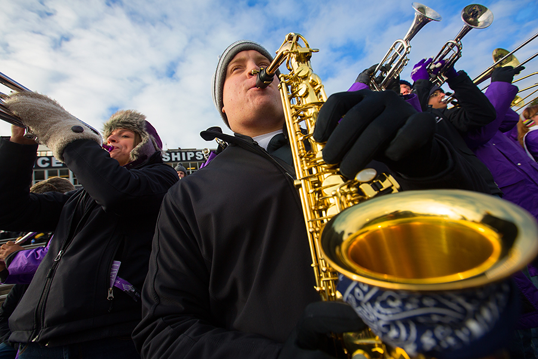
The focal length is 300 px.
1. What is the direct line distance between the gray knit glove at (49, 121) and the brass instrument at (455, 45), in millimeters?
1526
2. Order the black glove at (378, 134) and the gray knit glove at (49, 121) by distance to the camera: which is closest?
black glove
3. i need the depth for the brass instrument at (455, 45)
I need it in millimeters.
1285
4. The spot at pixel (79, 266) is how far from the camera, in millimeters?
664
